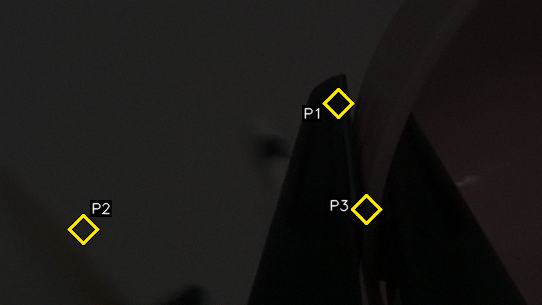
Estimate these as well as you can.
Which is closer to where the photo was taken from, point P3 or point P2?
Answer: point P3
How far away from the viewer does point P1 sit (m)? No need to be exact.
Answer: 0.10 metres
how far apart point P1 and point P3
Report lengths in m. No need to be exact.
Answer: 0.03 metres
